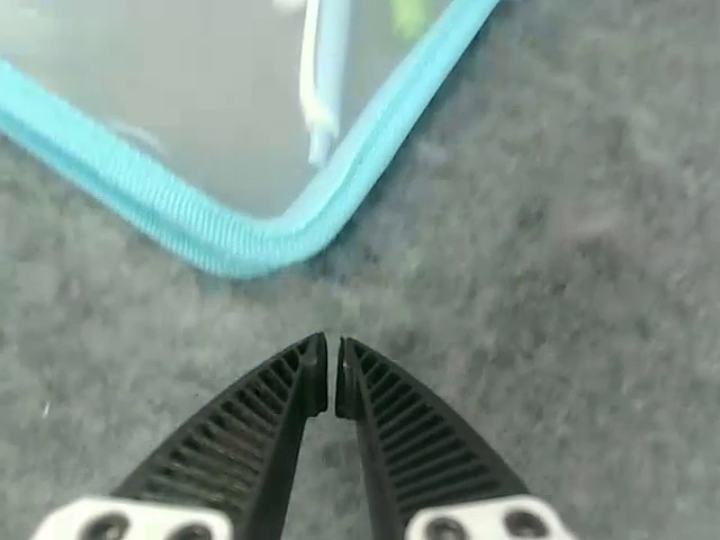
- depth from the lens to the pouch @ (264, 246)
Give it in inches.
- 5.1in.
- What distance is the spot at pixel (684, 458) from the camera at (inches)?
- 6.0in.
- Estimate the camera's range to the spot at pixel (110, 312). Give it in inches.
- 5.4in.
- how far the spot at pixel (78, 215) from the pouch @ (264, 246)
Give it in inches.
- 2.2in.
